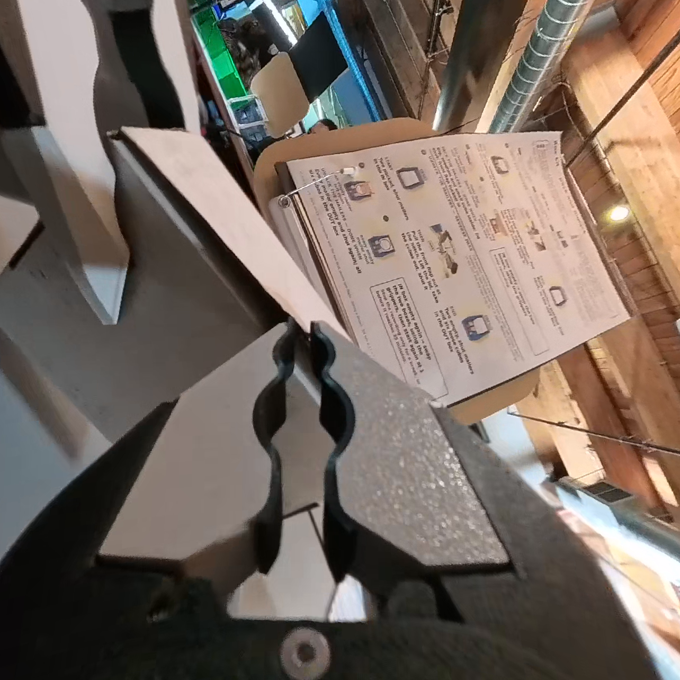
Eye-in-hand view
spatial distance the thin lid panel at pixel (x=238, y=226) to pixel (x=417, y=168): 38 cm.
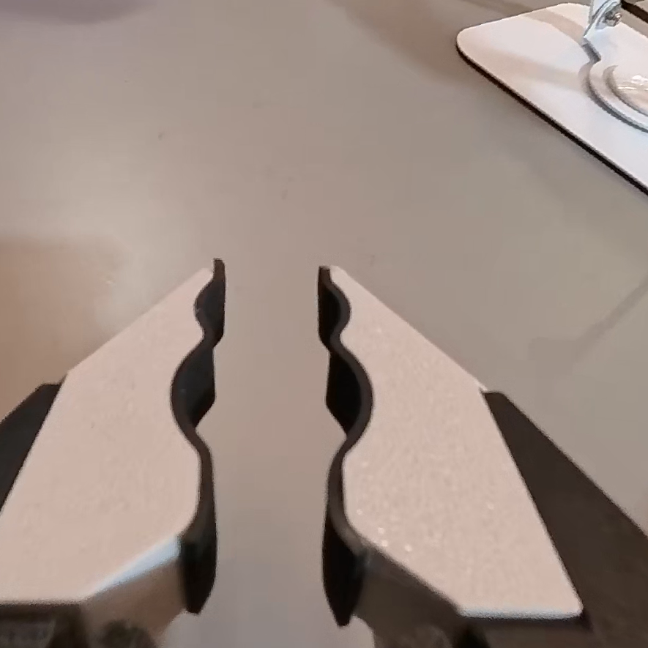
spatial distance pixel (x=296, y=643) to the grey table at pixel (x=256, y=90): 27 cm.
